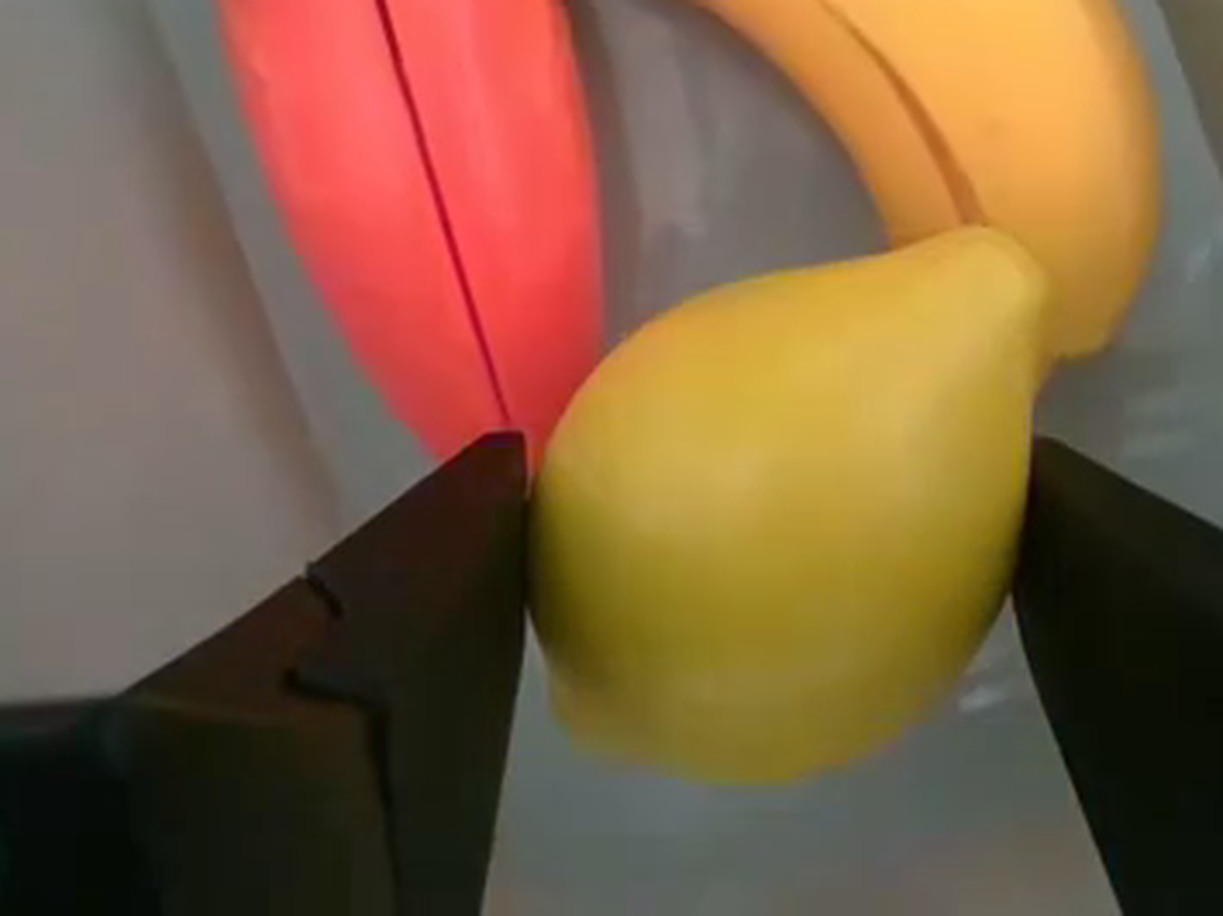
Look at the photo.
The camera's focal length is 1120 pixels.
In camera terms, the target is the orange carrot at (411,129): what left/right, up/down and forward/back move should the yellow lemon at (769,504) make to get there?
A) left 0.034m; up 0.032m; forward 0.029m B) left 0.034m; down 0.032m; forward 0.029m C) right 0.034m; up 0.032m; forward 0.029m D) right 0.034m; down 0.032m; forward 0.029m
A
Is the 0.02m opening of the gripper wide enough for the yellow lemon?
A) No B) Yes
A
